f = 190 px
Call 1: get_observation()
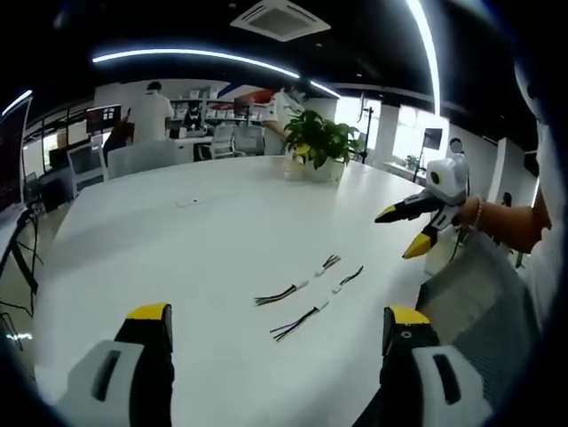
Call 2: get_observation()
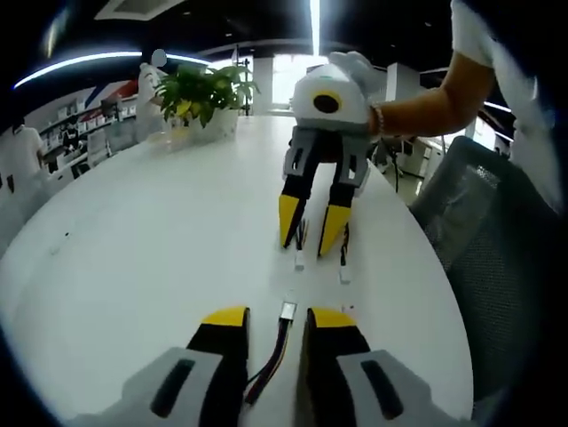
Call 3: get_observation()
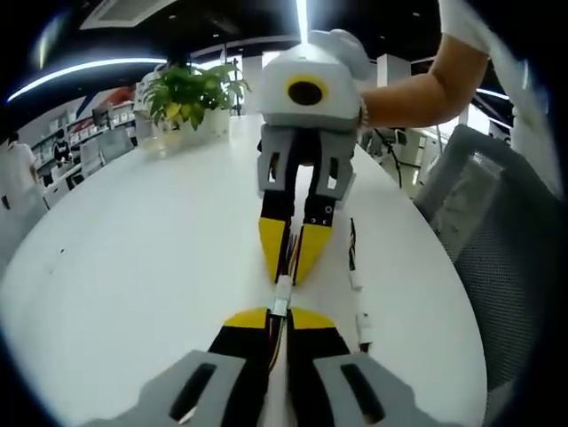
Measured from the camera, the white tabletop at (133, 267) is 15.5 centimetres away.
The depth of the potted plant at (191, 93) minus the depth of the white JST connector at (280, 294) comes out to 31.9 centimetres.
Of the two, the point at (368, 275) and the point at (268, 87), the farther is the point at (368, 275).
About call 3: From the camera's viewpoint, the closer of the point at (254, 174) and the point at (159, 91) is the point at (254, 174).
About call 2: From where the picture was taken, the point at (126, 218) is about 22.0 centimetres away.
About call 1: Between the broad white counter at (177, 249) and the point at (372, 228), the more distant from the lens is the point at (372, 228).
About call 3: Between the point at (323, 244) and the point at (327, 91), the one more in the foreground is the point at (327, 91).
